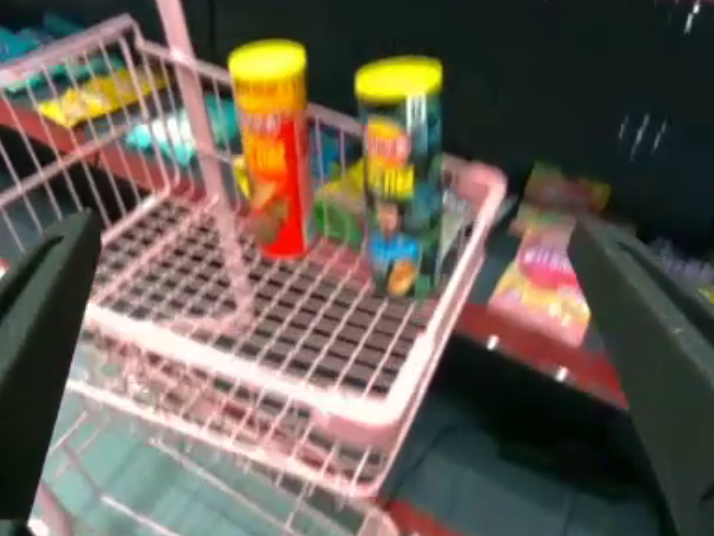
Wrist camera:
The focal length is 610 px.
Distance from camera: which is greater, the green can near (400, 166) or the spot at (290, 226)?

Probably the spot at (290, 226).

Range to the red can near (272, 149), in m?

I'd say 0.561 m.

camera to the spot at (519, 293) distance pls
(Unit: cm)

75.5 cm, roughly.

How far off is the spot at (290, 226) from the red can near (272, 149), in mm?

Just about 89 mm.

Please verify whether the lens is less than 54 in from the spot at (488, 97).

Yes

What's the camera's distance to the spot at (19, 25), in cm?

The depth is 131.8 cm.

